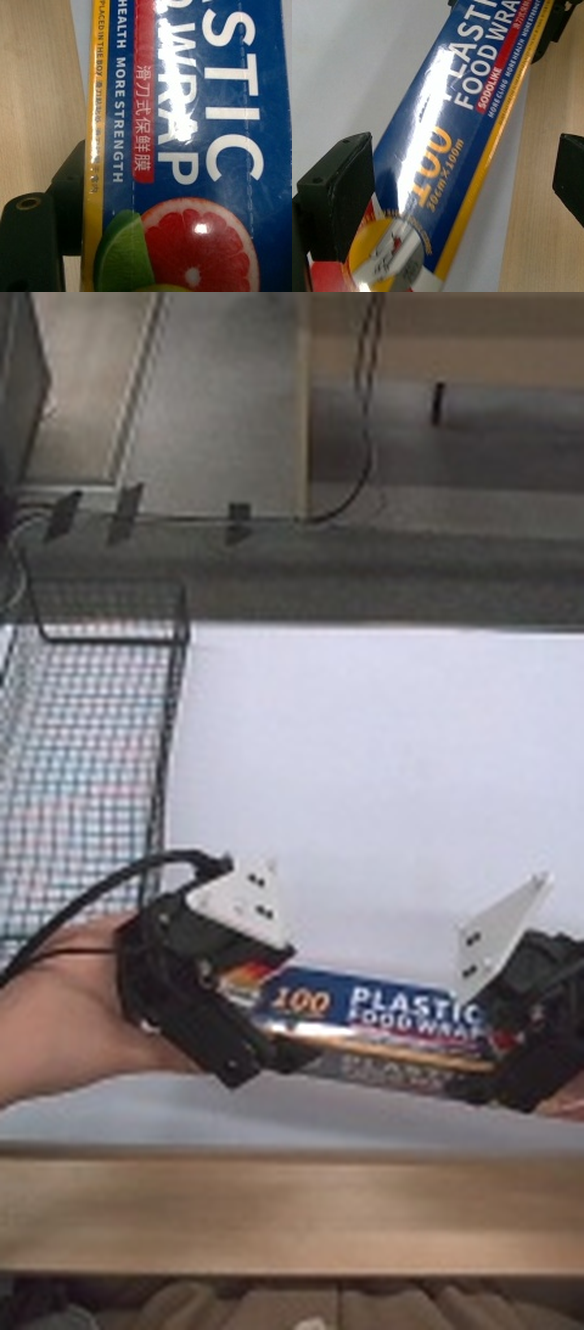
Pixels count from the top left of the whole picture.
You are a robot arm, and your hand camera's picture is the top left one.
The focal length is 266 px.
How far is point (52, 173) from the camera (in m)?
0.176
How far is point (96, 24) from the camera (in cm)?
6.3
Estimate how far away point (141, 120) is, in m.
0.060
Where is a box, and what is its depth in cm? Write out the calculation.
Position in the image: (207, 122)
Edges: (85, 146), (291, 146)
Apparent span = 291 - 85 = 206 px
Actual span ≈ 4.8 cm
Depth = focal length × actual span / apparent span = 266 × 4.8 / 206 = 6.2 cm
